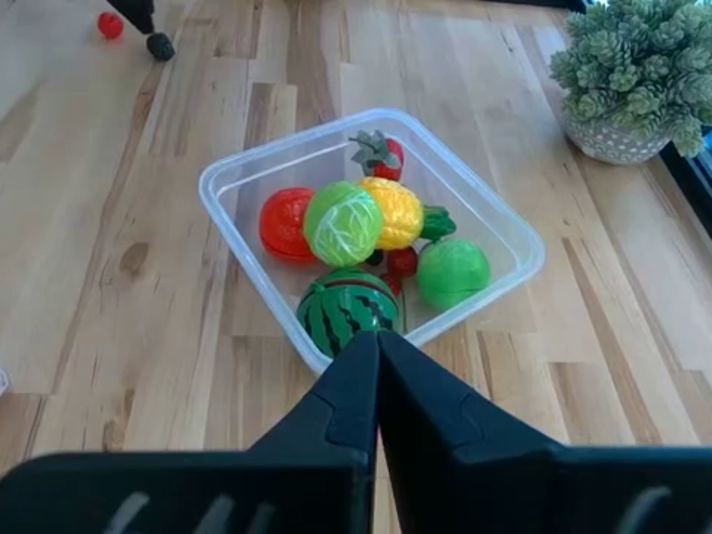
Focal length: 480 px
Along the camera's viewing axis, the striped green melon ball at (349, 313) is 10.7 in out.
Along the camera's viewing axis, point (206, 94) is 19.1 in out.
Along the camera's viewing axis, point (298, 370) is 12.5 in out.
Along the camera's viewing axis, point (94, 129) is 16.9 in out.
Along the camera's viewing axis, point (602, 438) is 12.8 in out.
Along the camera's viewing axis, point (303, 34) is 22.9 in out.
